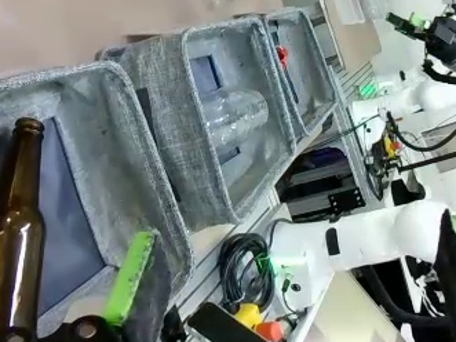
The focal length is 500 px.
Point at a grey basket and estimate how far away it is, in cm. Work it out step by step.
Position in the image: (218, 188)
Endpoints: (181, 32), (231, 223)
Apparent size = sqrt((231 - 181)**2 + (223 - 32)**2) = 197 px
Actual size ~ 20.6 cm
Distance = focal length * actual size / apparent size = 500 * 20.6 / 197 = 52.3 cm
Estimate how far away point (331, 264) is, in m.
0.984
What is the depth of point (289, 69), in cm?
104.9
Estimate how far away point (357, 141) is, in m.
2.032
